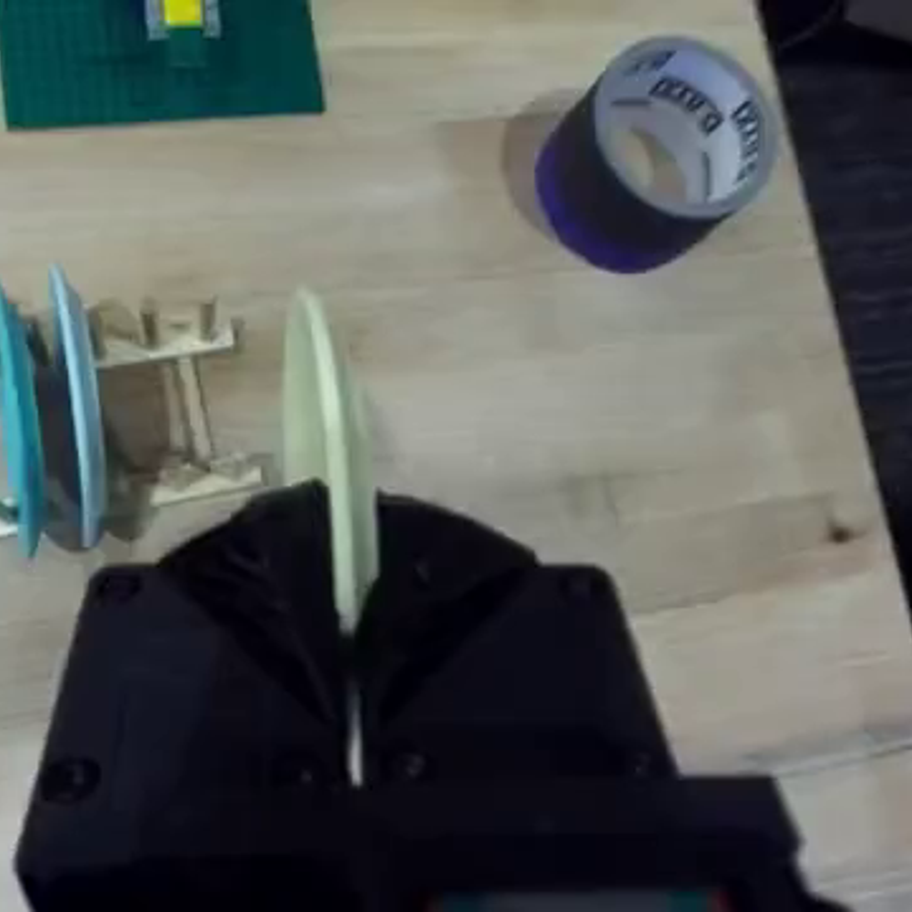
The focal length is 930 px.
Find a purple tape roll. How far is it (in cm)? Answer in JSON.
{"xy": [662, 148], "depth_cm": 51.3}
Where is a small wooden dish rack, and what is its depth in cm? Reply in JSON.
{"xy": [171, 345], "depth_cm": 43.8}
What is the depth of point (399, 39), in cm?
50.6
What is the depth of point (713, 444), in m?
0.493
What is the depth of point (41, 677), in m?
0.417
